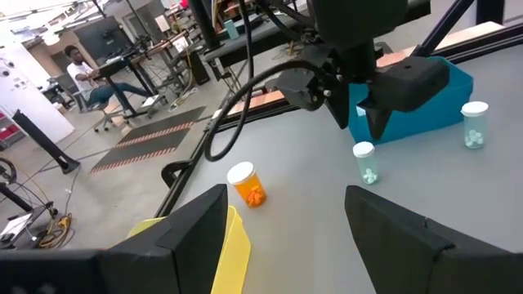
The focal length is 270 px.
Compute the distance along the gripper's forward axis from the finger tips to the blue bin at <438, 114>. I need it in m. 0.309
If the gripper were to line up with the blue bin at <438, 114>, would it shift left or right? right
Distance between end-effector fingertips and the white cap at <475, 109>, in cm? 35.7
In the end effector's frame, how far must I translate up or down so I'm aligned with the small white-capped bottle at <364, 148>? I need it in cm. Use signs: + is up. -6.7
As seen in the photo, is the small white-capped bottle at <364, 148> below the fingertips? no
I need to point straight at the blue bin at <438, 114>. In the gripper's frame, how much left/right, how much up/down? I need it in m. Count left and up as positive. [-0.262, -0.033]
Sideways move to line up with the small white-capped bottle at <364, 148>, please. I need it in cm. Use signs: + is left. -12.7
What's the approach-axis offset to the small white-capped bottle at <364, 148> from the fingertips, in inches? 9.8
